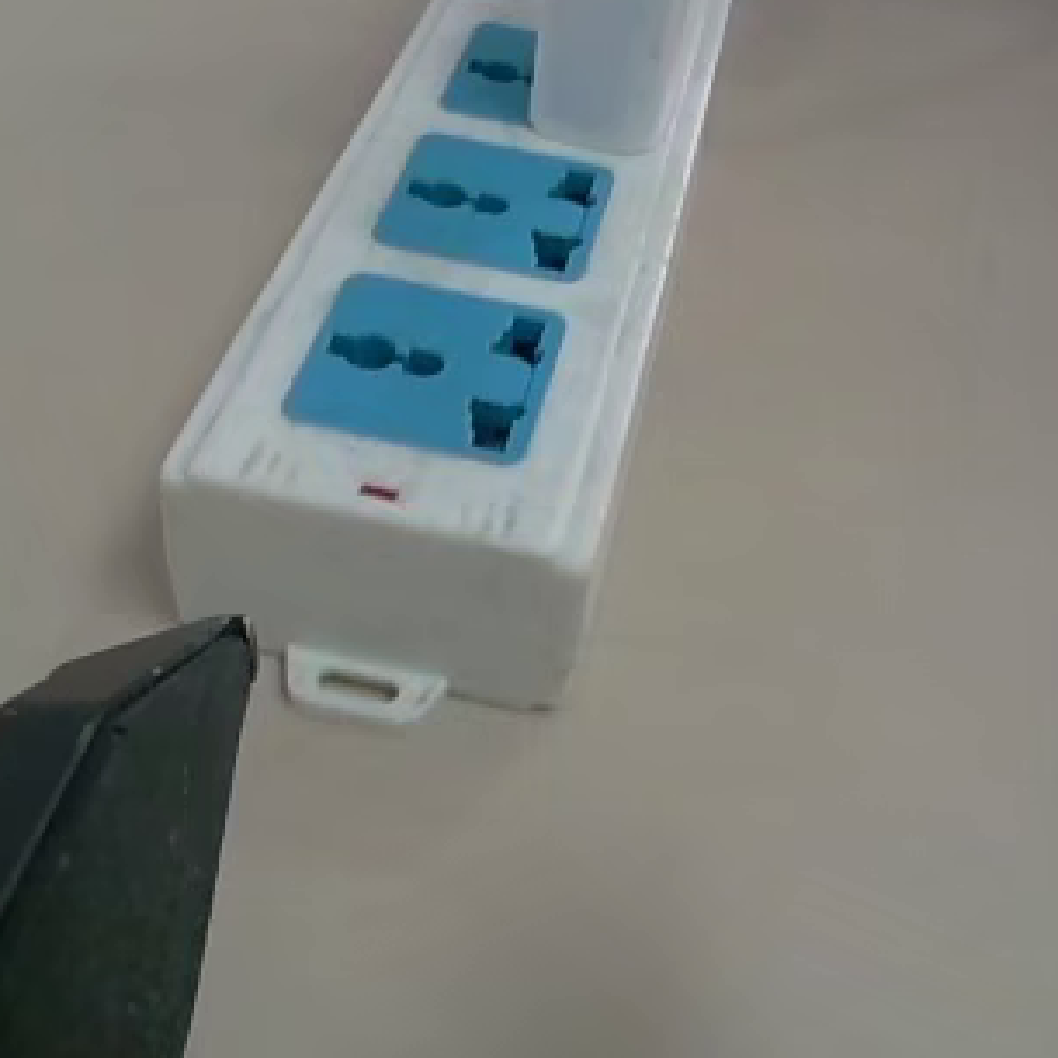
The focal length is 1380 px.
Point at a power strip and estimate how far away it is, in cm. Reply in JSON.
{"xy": [400, 456], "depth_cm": 18.0}
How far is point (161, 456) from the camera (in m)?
0.213
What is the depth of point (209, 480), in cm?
17.5
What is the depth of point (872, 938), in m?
0.173
